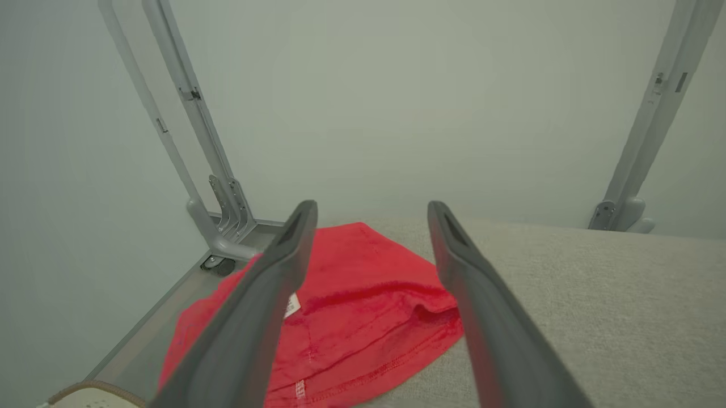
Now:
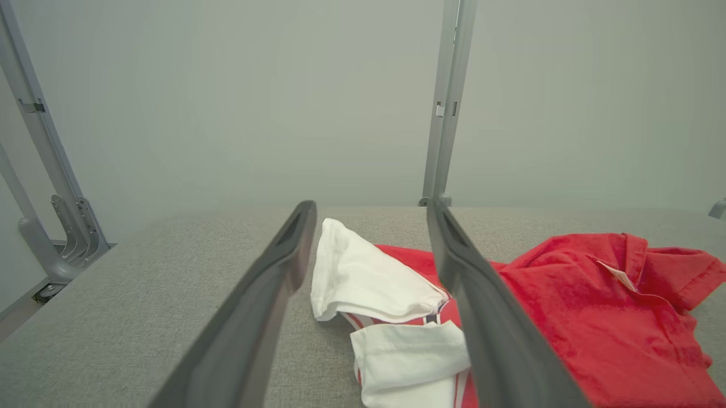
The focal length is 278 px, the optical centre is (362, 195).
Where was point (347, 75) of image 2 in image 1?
[528, 41]
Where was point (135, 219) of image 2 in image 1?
[277, 200]
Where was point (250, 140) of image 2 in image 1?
[393, 127]
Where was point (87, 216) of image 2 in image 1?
[237, 195]
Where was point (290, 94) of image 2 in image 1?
[447, 71]
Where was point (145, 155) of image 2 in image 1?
[287, 142]
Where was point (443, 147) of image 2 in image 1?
[651, 136]
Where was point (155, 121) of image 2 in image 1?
[298, 108]
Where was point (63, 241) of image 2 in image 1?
[219, 214]
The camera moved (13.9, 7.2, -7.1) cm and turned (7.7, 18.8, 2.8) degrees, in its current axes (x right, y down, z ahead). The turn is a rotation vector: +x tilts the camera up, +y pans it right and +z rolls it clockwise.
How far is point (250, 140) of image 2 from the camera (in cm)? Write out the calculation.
Same point in image 1: (393, 127)
Lens distortion: small
Without the rotation = (393, 127) rotated by (-7.7, -18.8, -2.8) degrees = (298, 166)
Parallax in x = 298 - 250 = 48 px
Pixels from centre = 298 - 362 = -64 px
Depth = (focal length * move right - pixels from centre * move ahead) / parallax = (278 * 13.9 - (-64) * (-7.1)) / 48 = (3864.2 - 454.4) / 48 = 3409.8 / 48 = 71.0 cm
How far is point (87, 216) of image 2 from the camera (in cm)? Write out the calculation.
Same point in image 1: (237, 195)
Lens distortion: too large to triangulate
Estimated depth: about 77.4 cm
